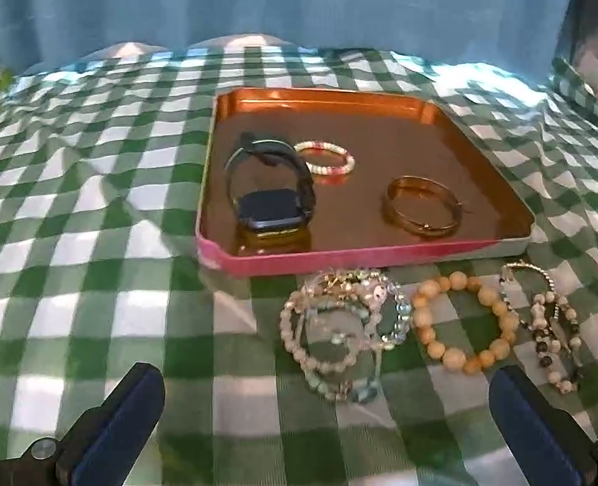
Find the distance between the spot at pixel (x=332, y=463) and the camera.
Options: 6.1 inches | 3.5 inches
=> 6.1 inches
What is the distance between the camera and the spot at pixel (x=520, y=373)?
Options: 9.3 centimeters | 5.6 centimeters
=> 9.3 centimeters
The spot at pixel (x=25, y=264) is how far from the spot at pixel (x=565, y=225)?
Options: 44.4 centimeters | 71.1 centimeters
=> 44.4 centimeters
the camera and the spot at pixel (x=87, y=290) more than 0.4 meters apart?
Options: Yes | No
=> No
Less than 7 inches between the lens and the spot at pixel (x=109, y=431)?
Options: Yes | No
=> Yes
